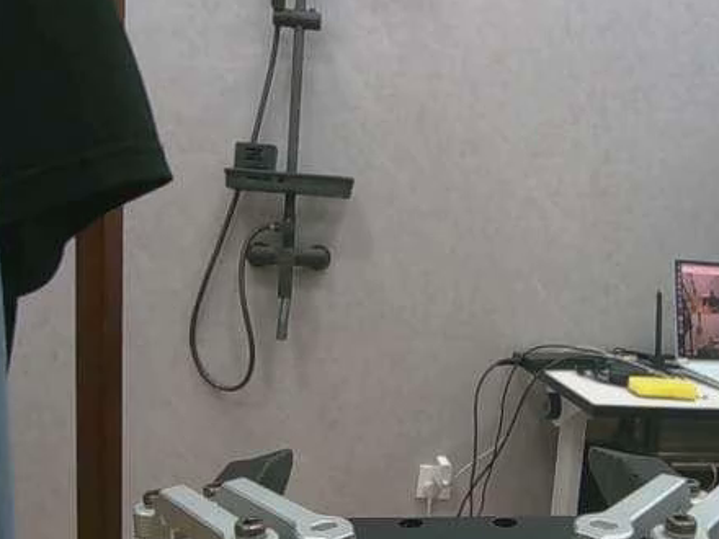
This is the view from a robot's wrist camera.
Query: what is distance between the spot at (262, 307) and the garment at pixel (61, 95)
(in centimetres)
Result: 122.2 centimetres.
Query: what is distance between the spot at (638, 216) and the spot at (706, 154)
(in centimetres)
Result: 24.0 centimetres.
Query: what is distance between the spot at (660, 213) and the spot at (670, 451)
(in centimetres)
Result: 69.6 centimetres.
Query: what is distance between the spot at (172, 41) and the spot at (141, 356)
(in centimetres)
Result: 73.0 centimetres.
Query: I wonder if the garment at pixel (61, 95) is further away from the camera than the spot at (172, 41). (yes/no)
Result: No.
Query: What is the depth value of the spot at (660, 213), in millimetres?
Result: 1600 millimetres.
